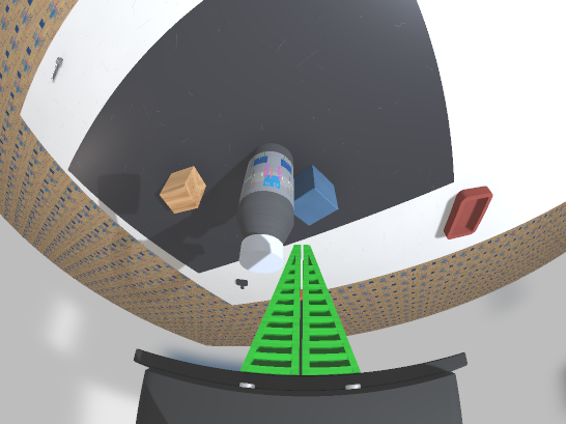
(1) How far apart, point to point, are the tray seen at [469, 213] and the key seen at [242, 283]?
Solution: around 16.3 in
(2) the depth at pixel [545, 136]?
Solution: around 6.5 in
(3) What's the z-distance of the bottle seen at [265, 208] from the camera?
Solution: around 6.4 in
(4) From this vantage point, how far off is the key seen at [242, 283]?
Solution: around 17.1 in
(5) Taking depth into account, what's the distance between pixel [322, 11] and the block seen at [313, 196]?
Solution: around 6.4 in
